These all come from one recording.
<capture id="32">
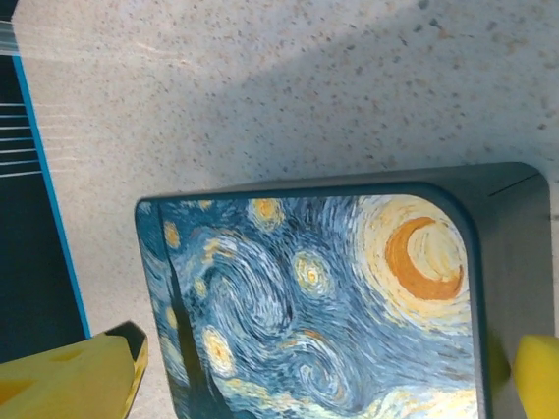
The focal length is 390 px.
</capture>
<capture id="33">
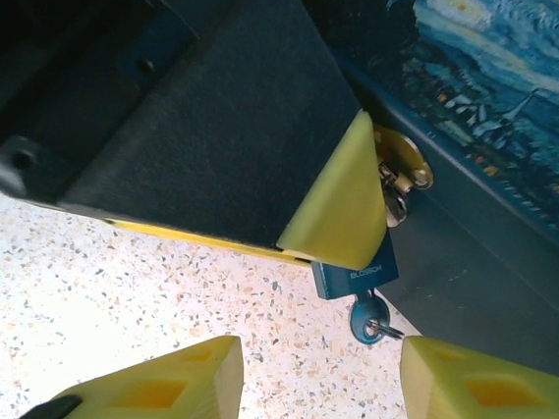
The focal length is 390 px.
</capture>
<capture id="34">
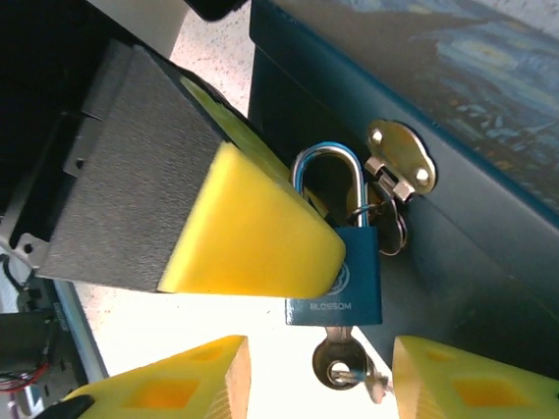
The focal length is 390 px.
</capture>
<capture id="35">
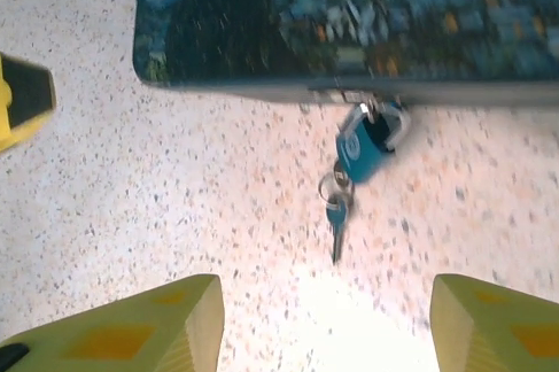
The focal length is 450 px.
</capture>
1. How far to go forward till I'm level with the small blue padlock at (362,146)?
Looks like 0.087 meters.
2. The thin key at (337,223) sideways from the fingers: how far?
From here, 0.006 meters right.
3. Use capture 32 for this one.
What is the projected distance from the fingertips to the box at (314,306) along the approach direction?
That'd be 0.024 meters.
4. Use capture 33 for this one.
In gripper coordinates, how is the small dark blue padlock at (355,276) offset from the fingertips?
I'd say 0.010 meters right, 0.010 meters up and 0.019 meters forward.
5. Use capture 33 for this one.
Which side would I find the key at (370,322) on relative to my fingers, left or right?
Pretty sure it's right.
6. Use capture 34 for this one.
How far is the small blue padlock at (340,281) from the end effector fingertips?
Approximately 0.019 meters.
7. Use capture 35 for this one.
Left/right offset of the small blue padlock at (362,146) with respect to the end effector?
Just about 0.015 meters right.
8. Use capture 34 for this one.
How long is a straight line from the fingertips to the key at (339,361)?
0.012 meters from the fingertips.
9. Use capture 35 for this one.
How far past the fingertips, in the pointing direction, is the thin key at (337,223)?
0.093 meters in the pointing direction.
